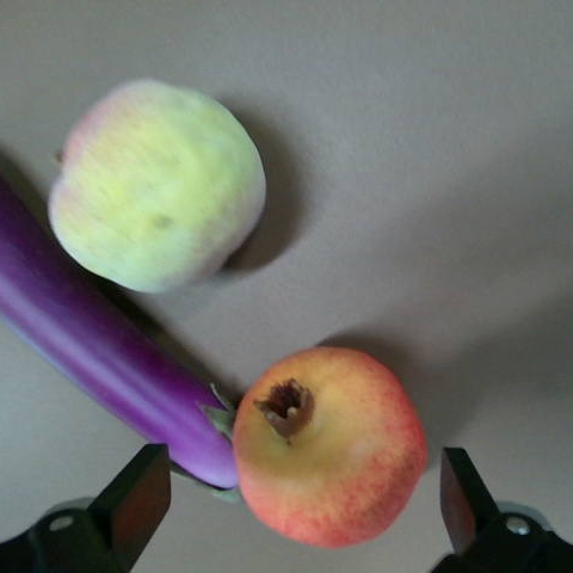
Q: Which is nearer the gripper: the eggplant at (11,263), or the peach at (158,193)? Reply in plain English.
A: Of the eggplant at (11,263) and the peach at (158,193), the one the claw is nearest to is the peach.
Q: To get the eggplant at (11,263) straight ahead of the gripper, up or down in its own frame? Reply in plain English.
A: To aim directly at the eggplant at (11,263), the end effector must shift, in its own frame, up.
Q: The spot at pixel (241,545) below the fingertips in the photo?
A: Yes.
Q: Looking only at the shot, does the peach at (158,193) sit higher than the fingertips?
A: Yes.
